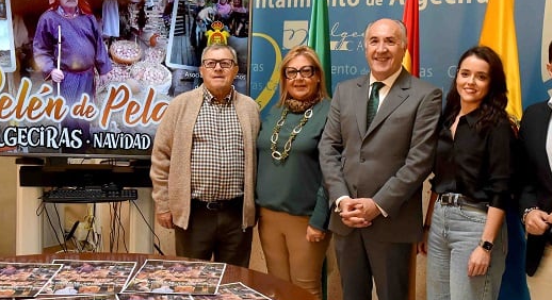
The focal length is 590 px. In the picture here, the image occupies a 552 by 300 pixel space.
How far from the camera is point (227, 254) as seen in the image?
9.38 feet

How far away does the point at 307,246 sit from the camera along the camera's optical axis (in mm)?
2647

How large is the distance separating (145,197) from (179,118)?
2.72 ft

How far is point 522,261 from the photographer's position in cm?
262

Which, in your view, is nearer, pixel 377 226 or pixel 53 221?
pixel 377 226

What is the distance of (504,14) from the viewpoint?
9.20 ft

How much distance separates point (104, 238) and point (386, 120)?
2.99m

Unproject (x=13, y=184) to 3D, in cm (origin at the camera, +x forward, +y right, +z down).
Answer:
(488, -216, 28)

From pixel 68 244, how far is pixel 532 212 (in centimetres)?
382

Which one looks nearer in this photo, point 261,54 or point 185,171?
point 185,171

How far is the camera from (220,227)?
277 cm

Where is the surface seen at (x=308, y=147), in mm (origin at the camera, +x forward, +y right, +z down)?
(2596, 143, -12)

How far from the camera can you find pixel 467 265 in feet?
7.04

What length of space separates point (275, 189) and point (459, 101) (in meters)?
0.88

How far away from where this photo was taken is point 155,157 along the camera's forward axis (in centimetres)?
285

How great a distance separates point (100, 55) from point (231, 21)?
728mm

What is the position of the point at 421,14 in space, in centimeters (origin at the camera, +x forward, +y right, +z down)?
(324, 80, -75)

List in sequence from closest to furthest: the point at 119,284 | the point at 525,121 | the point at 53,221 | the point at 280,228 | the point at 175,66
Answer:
the point at 119,284 < the point at 525,121 < the point at 280,228 < the point at 175,66 < the point at 53,221

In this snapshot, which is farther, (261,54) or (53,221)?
(53,221)

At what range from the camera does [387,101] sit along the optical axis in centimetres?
239

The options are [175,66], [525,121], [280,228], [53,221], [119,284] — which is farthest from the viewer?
[53,221]

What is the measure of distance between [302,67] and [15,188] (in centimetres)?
326

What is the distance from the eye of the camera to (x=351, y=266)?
97.3 inches
